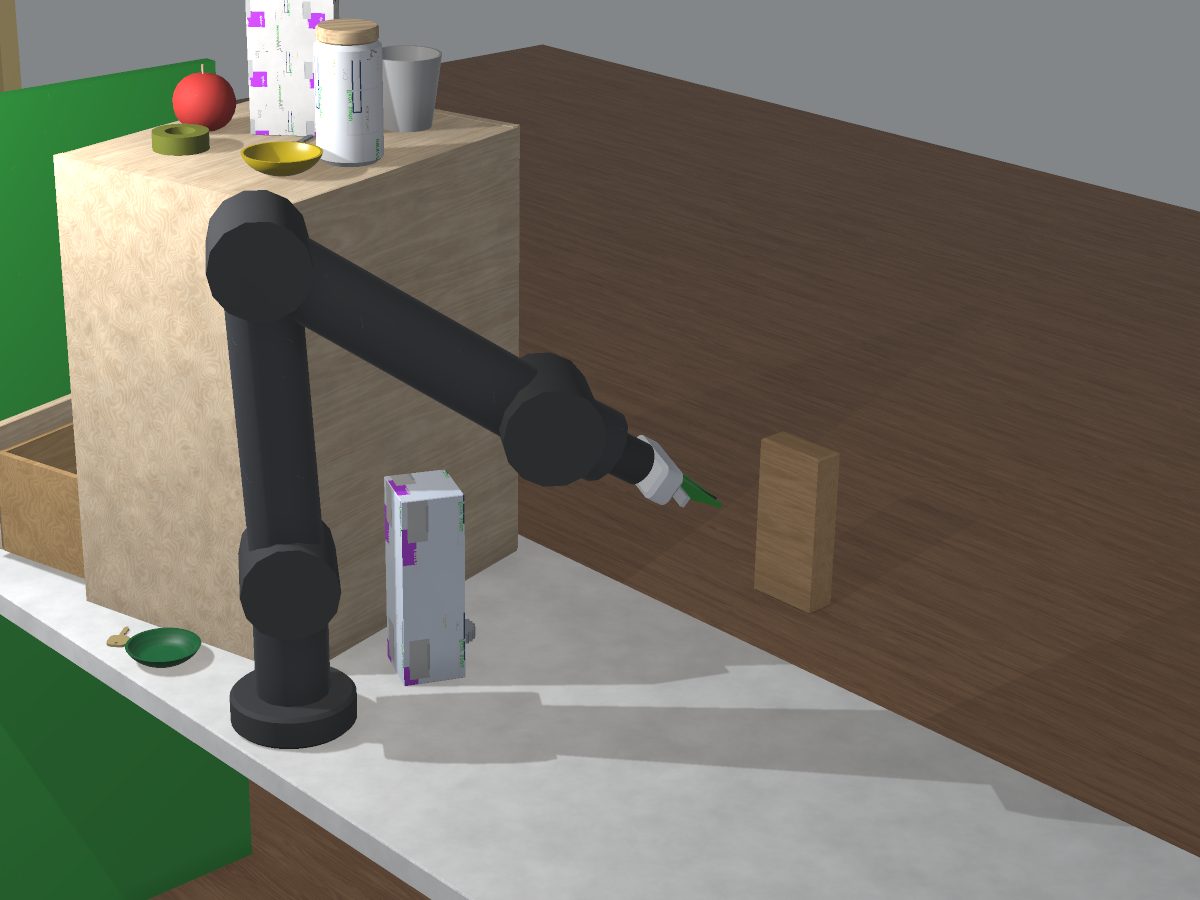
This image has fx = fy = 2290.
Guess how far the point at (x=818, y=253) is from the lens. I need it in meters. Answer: 6.30 m
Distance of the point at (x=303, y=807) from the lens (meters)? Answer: 2.20 m
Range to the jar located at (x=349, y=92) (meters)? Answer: 2.31 m
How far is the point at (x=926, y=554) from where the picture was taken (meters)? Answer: 4.49 m
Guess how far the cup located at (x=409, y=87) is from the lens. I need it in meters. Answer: 2.45 m
